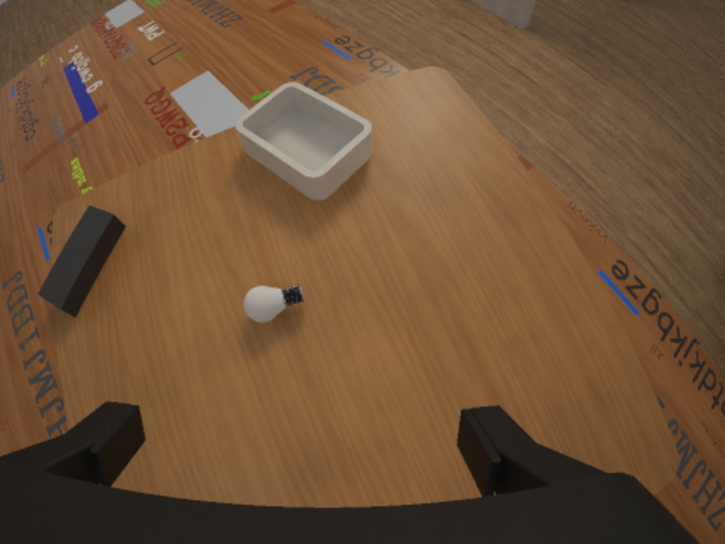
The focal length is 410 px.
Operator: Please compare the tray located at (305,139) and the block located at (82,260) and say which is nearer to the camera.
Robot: block
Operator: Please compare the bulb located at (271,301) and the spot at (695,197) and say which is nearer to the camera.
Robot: bulb located at (271,301)
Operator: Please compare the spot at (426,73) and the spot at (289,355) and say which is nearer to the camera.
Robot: spot at (289,355)
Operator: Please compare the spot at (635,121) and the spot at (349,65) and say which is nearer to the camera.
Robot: spot at (349,65)
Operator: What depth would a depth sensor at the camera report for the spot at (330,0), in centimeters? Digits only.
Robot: 154.7
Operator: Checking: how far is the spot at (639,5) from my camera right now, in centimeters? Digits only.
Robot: 164.6
